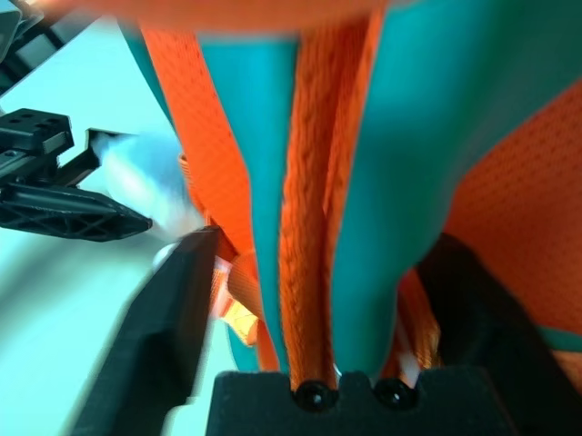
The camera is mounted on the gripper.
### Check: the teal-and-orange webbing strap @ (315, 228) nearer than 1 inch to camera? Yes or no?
No.

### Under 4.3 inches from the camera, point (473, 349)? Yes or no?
Yes.

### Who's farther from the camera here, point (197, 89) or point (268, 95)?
Point (197, 89).

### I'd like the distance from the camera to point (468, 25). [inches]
1.9 inches.

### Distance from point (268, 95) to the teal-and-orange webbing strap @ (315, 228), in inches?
1.1 inches.

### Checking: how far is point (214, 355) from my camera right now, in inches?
9.0 inches.

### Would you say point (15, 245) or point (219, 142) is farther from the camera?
Point (15, 245).

